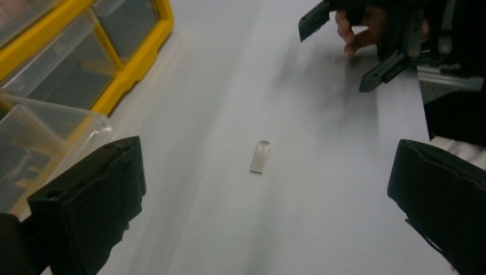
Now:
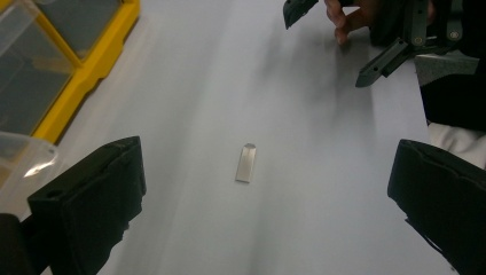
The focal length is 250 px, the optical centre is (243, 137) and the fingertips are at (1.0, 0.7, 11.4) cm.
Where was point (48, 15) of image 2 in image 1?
[104, 26]
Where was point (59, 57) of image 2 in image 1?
[105, 61]
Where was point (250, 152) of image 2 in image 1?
[264, 148]
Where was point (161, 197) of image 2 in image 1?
[179, 188]
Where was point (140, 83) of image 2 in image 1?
[170, 86]
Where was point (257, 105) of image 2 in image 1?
[272, 109]
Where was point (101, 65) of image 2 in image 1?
[138, 70]
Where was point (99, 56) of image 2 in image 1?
[137, 62]
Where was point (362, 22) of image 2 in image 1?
[370, 40]
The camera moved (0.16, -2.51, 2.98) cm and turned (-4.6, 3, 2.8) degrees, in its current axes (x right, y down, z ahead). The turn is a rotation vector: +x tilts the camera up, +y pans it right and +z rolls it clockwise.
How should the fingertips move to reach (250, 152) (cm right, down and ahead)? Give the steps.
Match in image 1: (264, 148)
Lens distortion: small
Without the rotation = (264, 148) rotated by (4.6, -3, -2.8) degrees = (251, 127)
Shift in y = 127 - 152 = -25 px
Pixels from centre = 127 - 137 = -10 px
Depth = (focal length × move down - pixels from centre × move ahead) / shift = (250 × (-2.51) - (-10) × 2.98) / (-25) = (-627.5 - (-29.8)) / (-25) = -597.7 / (-25) = 23.9 cm
Right of the camera = (x - centre x) × depth / focal length = (250 - 243) × 23.9 / 250 = 0.7 cm
Down from the camera = (y - centre y) × depth / focal length = (152 - 137) × 23.9 / 250 = 1.4 cm
From the fingertips = (right, down, depth) - fingertips = (0.7, 1.4, 23.9) - (1.0, 0.7, 11.4) = (-0.3, 0.7, 12.5) cm
Between the fingers? no
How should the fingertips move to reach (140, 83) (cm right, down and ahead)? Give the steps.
Match in image 1: (170, 86)
Lens distortion: small
Without the rotation = (170, 86) rotated by (4.6, -3, -2.8) degrees = (151, 68)
Shift in y = 68 - 83 = -15 px
Pixels from centre = 68 - 137 = -69 px
Depth = (focal length × move down - pixels from centre × move ahead) / shift = (250 × (-2.51) - (-69) × 2.98) / (-15) = (-627.5 - (-205.62)) / (-15) = -421.88 / (-15) = 28.1 cm
Right of the camera = (x - centre x) × depth / focal length = (140 - 243) × 28.1 / 250 = -11.6 cm
Down from the camera = (y - centre y) × depth / focal length = (83 - 137) × 28.1 / 250 = -6.1 cm
From the fingertips = (right, down, depth) - fingertips = (-11.6, -6.1, 28.1) - (1.0, 0.7, 11.4) = (-12.6, -6.8, 16.7) cm
Between the fingers? no
